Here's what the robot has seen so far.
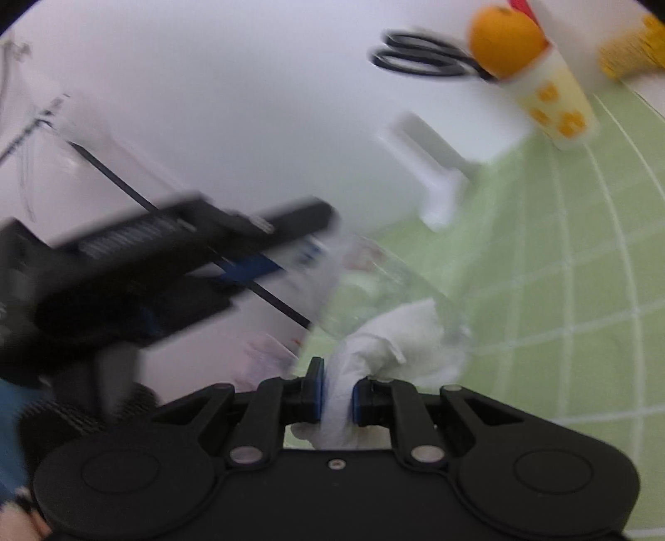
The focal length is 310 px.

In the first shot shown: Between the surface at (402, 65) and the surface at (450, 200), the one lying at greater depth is the surface at (450, 200).
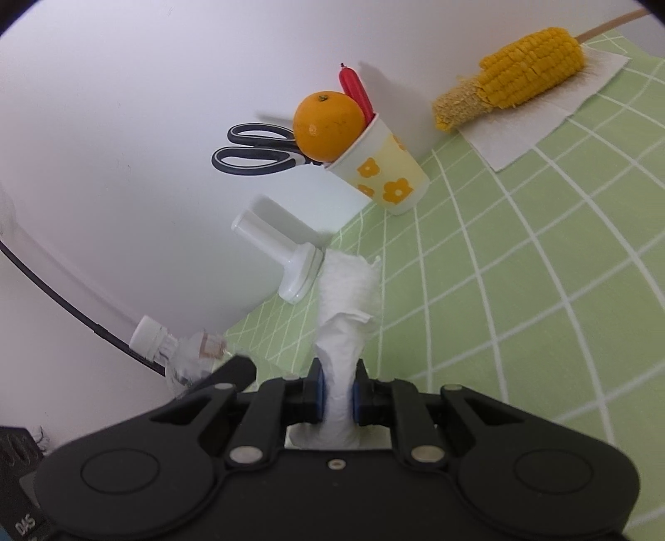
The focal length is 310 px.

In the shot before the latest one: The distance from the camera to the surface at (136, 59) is 35.7 cm.
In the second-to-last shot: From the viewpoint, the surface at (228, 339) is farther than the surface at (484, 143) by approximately 42.9 cm.
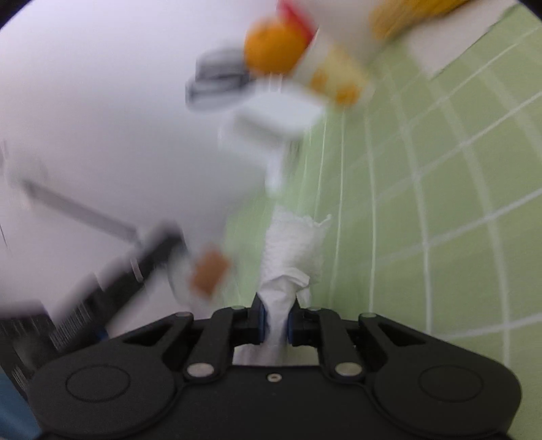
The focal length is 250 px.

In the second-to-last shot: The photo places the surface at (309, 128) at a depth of 22.1 cm.
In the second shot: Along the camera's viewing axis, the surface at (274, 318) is 41.7 cm out.
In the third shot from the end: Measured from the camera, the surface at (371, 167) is 40.1 cm away.
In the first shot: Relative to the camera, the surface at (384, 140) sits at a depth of 30.9 cm.
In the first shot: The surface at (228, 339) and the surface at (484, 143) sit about 68.1 cm from each other.
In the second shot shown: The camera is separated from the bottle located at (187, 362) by 17.1 cm.
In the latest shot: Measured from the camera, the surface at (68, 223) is 64.8 cm away.
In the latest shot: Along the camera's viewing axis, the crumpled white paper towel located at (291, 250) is 12.4 cm out.
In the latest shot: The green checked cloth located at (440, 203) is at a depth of 11.1 cm.
